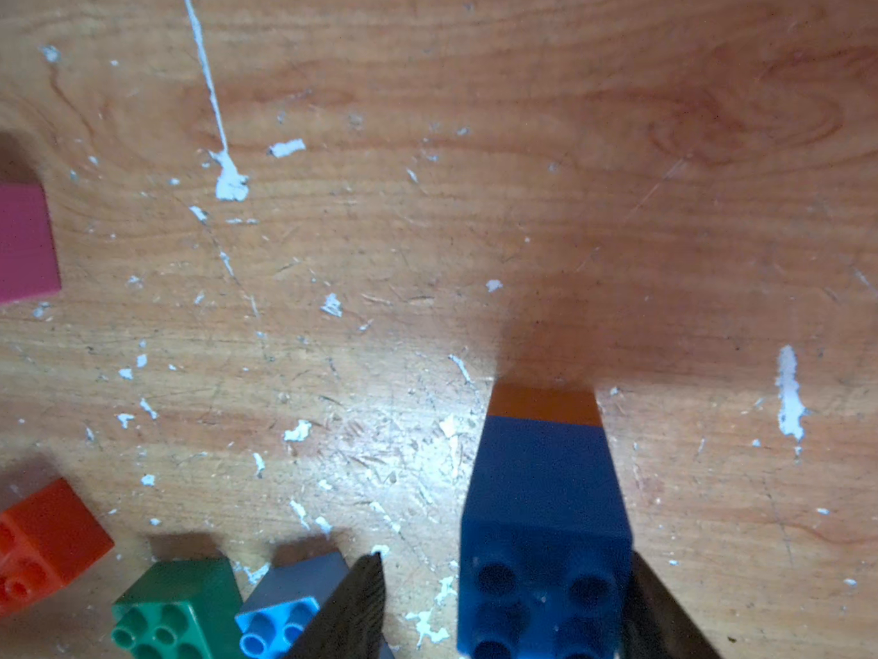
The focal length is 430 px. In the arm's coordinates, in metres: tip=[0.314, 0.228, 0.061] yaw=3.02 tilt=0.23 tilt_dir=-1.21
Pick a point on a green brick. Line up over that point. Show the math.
Green brick: pixel (179, 633)
Going straight down, the gripper lands at: (500, 576)
Offset right in the image ≈ -0.113 m
Offset up in the image ≈ -0.057 m
Image right, in the arm's axes = (cos(yaw), sin(yaw)) = (cos(3.02), sin(3.02)) = (-0.993, 0.121)
Image up, in the arm's axes = (-sin(yaw), cos(yaw)) = (-0.121, -0.993)
Move = offset right × image right + offset up × image up = -0.113 × (-0.993, 0.121) + (-0.057) × (-0.121, -0.993) = (0.119, 0.043) m
New position = tip + move = (0.314, 0.228) + (0.119, 0.043) = (0.433, 0.271) m
Distance to move = √(0.119² + 0.043²) = 0.127 m
Lined up before moving (within 0.02 m)? 0.127 ≥ 0.02, so no
